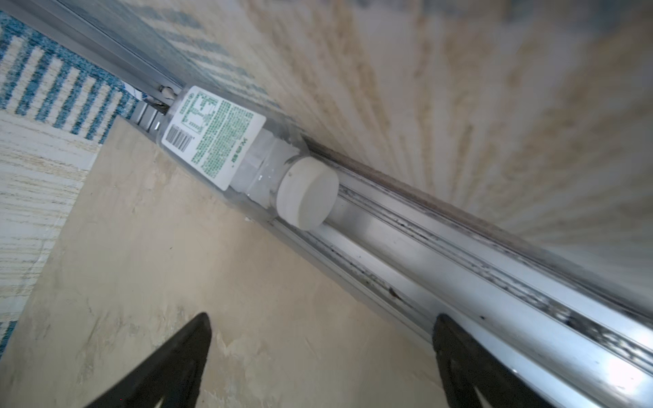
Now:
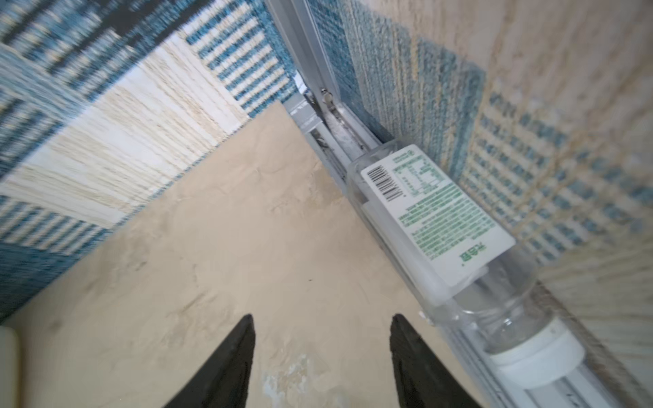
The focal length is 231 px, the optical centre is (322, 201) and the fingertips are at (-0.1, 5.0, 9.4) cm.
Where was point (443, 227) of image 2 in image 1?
[222, 144]
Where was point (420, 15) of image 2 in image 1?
out of view
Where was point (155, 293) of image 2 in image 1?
[63, 345]
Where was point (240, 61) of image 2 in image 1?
[52, 94]
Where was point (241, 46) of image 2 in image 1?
[41, 80]
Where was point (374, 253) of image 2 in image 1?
[208, 194]
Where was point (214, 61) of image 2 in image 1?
[20, 105]
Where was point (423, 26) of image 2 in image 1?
out of view
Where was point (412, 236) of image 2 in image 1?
[201, 168]
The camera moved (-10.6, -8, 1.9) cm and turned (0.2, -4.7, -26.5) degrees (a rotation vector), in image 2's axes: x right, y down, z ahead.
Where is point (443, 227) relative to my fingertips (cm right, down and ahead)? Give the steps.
Same point in image 1: (222, 144)
Lens distortion: small
Without the rotation = (222, 144) rotated by (-0.2, 4.7, 26.5) degrees = (278, 113)
Parallax in x = 278 - 443 = -165 px
Pixels from centre = 278 - 322 = -44 px
Depth = (focal length * move right - pixels from centre * move ahead) / parallax = (231 * (-10.6) - (-44) * 1.9) / (-165) = (-2448.6 - (-83.6)) / (-165) = -2365 / (-165) = 14.3 cm
Right of the camera = (x - centre x) * depth / focal length = (443 - 322) * 14.3 / 231 = 7.5 cm
Down from the camera = (y - centre y) * depth / focal length = (227 - 201) * 14.3 / 231 = 1.6 cm
From the fingertips = (right, down, depth) - fingertips = (7.5, 1.6, 14.3) - (-0.1, 5.0, 9.4) = (7.6, -3.4, 4.9) cm
Between the fingers? no
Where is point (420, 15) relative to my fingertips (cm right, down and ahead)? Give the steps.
Same point in image 1: out of view, so can't triangulate
Depth by eye: about 10.2 cm
Right of the camera: about 4.3 cm
Down from the camera: about -7.7 cm
From the fingertips = (right, down, depth) - fingertips = (4.3, -7.7, 10.2) - (-0.1, 5.0, 9.4) = (4.4, -12.7, 0.8) cm
Between the fingers? no
